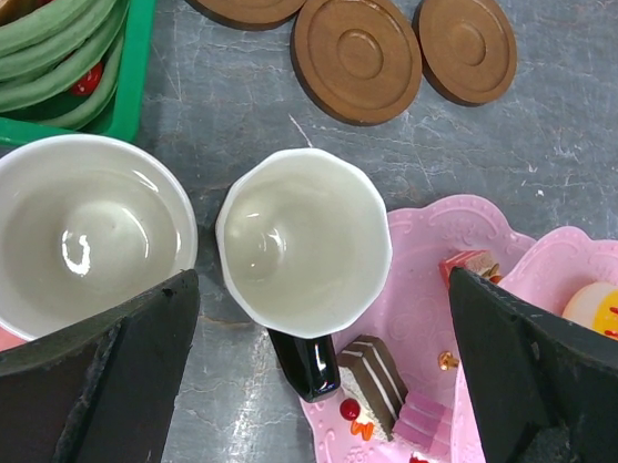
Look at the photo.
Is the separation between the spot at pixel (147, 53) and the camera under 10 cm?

nope

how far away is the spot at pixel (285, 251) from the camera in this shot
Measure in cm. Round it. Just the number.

29

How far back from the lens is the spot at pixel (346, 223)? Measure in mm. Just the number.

227

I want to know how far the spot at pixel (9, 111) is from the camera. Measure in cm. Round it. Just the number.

22

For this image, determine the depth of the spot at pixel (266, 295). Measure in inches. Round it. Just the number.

10

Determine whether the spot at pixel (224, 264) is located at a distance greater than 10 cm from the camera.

yep

